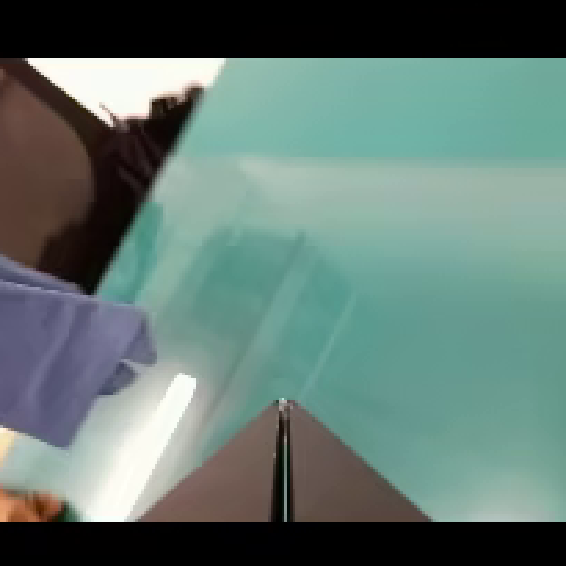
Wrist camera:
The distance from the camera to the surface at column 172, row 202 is ninety centimetres.
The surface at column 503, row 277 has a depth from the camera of fifty-five centimetres.
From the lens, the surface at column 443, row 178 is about sixty-three centimetres away.
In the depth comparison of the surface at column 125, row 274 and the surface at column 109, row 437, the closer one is the surface at column 109, row 437.
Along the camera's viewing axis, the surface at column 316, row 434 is fourteen centimetres out.
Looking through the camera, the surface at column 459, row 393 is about fifty-three centimetres away.
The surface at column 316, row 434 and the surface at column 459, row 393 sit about forty-one centimetres from each other.
